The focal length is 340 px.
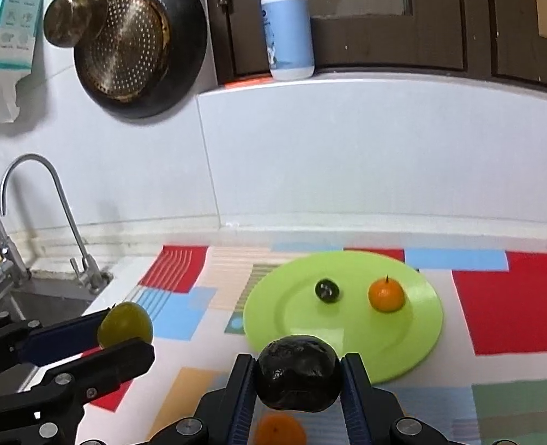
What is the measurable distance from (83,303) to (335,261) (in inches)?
16.43

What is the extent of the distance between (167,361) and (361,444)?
1.039 ft

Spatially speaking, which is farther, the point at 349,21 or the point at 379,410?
the point at 349,21

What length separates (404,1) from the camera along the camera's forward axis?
0.383 m

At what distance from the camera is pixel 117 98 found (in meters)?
0.420

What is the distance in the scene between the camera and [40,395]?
8.3 cm

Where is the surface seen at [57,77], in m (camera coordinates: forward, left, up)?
(0.460, 0.376, 0.266)

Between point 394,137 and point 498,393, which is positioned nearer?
point 498,393

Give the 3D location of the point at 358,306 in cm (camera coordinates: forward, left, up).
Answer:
(37.0, -9.8, -9.6)

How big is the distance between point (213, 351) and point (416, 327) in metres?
0.220

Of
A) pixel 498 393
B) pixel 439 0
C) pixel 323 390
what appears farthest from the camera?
pixel 439 0

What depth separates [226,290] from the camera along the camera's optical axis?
44.0 centimetres

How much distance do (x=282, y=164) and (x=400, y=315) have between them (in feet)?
0.821

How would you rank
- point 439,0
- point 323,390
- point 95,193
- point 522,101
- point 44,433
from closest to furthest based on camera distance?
point 44,433, point 323,390, point 522,101, point 439,0, point 95,193

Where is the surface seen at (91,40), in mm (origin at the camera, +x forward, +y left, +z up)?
(374, 258, 267)

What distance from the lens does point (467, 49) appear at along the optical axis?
37.5cm

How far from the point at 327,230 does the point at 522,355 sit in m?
0.306

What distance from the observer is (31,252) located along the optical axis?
659mm

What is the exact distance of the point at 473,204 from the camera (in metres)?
0.411

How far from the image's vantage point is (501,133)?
1.169 feet

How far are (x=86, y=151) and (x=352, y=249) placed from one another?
475 mm

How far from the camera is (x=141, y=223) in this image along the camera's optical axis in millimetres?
561

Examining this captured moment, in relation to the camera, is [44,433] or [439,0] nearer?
[44,433]
